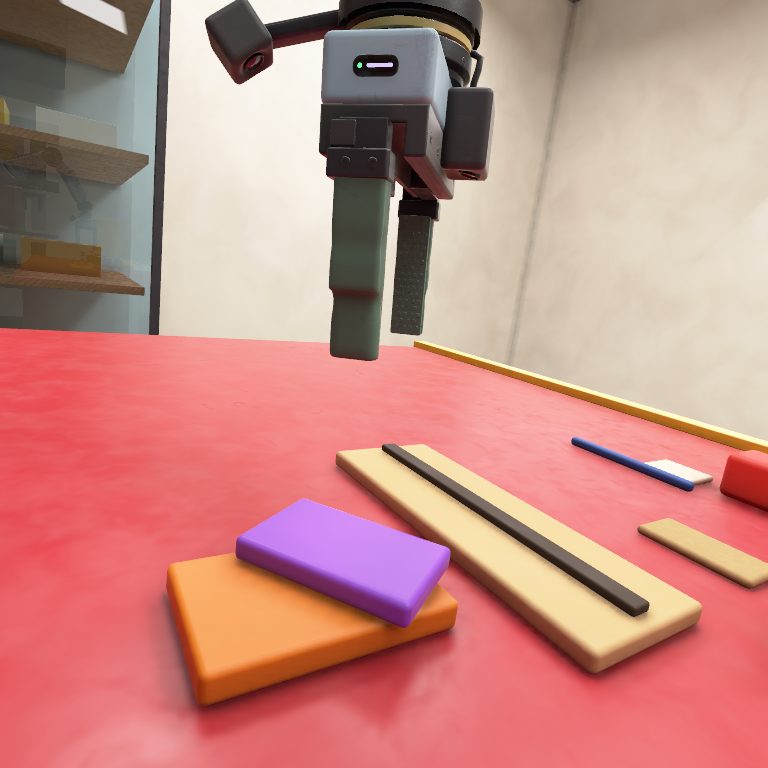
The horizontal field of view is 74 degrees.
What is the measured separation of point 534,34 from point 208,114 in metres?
2.51

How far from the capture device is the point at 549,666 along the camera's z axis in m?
0.27

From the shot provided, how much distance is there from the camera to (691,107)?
122.68 inches

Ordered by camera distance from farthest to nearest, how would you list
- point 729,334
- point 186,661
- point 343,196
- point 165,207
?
point 729,334
point 165,207
point 186,661
point 343,196

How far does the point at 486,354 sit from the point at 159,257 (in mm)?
2941

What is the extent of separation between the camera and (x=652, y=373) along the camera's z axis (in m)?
3.33

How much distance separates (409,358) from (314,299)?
216.9 cm

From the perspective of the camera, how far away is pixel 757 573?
0.38 meters

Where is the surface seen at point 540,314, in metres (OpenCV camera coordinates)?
(1.256, -0.558, 4.095)

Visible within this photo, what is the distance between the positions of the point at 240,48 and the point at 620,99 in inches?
161.28

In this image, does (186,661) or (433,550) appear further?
(433,550)

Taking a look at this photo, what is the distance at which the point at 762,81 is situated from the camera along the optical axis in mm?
2802

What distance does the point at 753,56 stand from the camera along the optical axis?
2.84 meters

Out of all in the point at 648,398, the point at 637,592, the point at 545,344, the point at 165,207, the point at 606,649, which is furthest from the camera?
the point at 545,344

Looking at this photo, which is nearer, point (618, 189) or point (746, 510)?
point (746, 510)

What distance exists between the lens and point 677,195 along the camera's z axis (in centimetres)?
318.8

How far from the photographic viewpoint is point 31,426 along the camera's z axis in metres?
0.50

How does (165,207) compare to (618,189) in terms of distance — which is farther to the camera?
(618,189)

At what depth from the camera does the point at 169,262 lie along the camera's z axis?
280.6cm

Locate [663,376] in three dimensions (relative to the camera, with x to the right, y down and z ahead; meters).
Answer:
(1.789, -0.048, 3.265)

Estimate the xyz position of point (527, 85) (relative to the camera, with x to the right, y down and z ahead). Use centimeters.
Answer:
(106.6, -221.7, 378.8)

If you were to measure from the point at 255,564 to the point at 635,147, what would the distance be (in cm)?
396.7

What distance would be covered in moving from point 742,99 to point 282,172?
8.705 feet
